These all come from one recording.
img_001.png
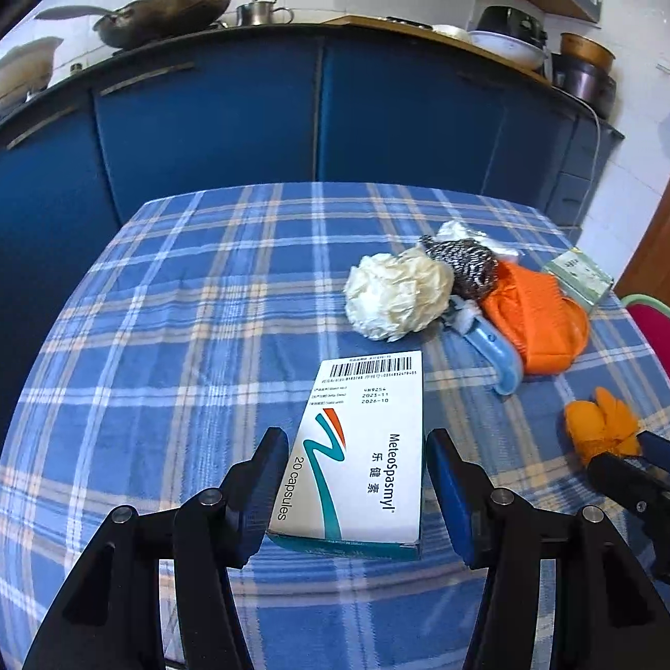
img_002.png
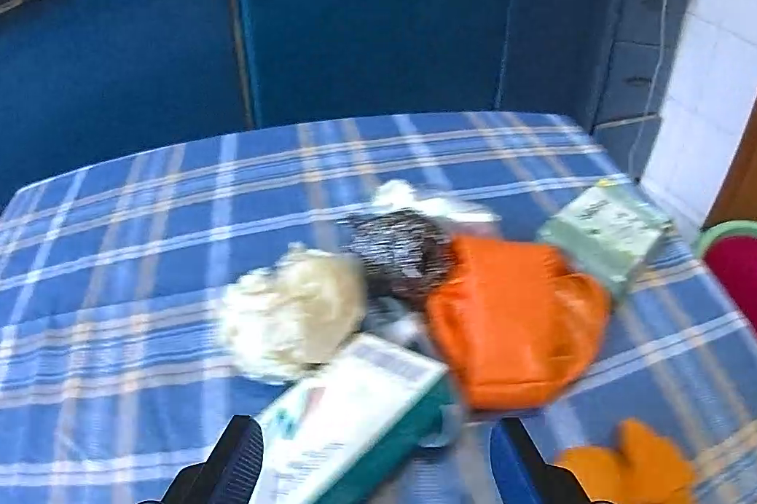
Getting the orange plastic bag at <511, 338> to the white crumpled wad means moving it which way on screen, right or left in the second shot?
left
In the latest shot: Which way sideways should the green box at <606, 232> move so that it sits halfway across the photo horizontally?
left
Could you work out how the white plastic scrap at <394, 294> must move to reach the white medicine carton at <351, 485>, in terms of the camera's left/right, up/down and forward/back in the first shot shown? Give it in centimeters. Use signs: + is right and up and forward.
-2.0, -6.9, -7.4
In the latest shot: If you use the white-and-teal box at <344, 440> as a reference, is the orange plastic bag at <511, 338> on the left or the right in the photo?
right
